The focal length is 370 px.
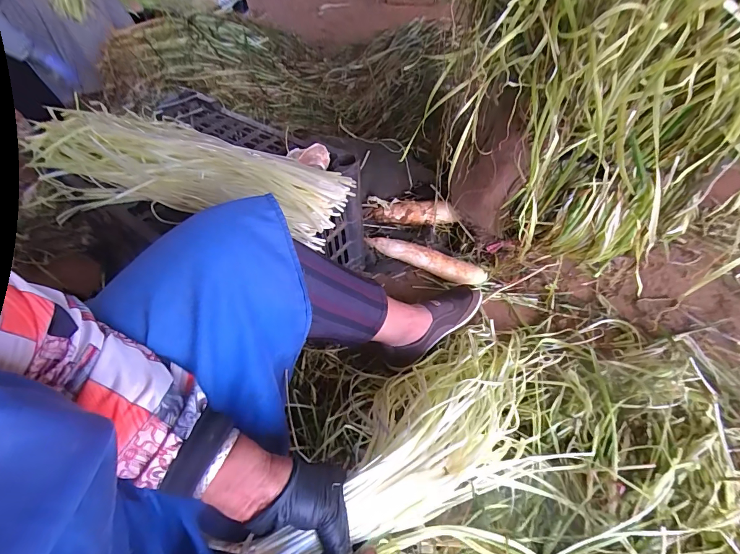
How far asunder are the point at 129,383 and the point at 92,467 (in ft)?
0.373

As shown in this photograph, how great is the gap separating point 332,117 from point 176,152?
27.85 inches

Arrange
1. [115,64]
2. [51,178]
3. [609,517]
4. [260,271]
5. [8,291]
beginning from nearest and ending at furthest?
[8,291] → [260,271] → [609,517] → [51,178] → [115,64]

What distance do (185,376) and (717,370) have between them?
35.89 inches

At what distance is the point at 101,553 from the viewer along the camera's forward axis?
8.08 inches

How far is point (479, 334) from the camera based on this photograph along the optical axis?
0.742 meters

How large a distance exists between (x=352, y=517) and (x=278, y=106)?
1.137 metres

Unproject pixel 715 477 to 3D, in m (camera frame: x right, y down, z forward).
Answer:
(0.516, 0.300, 0.548)

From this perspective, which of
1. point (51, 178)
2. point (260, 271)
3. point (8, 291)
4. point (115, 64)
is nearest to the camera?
point (8, 291)

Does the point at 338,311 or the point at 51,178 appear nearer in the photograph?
the point at 338,311

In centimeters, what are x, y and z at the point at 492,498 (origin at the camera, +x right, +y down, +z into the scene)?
(17.3, 31.4, 52.1)

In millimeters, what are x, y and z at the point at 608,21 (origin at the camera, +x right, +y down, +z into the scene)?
(250, -267, 384)

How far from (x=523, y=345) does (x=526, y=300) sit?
0.428ft

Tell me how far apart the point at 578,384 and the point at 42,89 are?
5.462 feet

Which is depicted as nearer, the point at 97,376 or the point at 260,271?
the point at 97,376

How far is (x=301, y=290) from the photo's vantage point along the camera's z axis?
1.489 ft

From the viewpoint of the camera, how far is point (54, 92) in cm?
115.3

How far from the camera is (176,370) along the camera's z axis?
0.344 meters

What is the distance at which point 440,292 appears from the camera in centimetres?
81.5

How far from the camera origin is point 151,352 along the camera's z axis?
1.125 ft

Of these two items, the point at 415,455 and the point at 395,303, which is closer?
the point at 415,455

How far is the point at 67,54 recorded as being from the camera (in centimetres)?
119.6

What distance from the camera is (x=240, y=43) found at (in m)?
1.117
